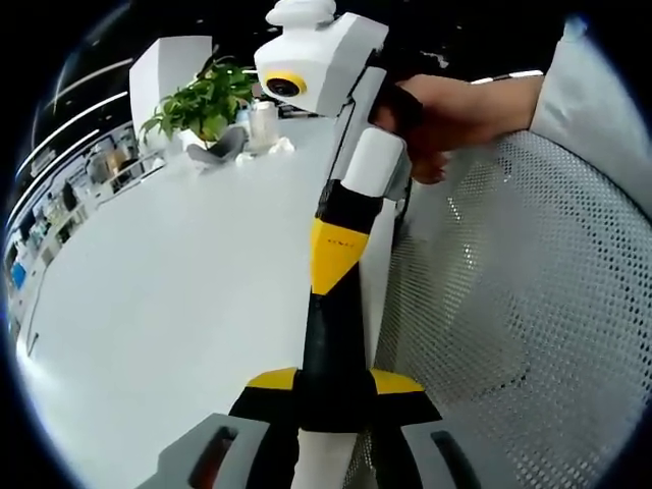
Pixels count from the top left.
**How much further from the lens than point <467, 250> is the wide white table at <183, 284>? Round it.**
The wide white table at <183, 284> is 4 cm farther back.

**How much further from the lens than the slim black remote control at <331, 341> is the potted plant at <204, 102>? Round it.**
The potted plant at <204, 102> is 25 cm farther back.

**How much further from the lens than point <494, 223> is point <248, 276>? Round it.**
Point <248, 276> is 7 cm farther back.

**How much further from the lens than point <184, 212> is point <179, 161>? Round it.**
Point <179, 161> is 35 cm farther back.

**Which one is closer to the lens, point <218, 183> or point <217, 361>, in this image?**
Going with point <217, 361>.

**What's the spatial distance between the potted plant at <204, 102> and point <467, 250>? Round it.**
I get 66 cm.

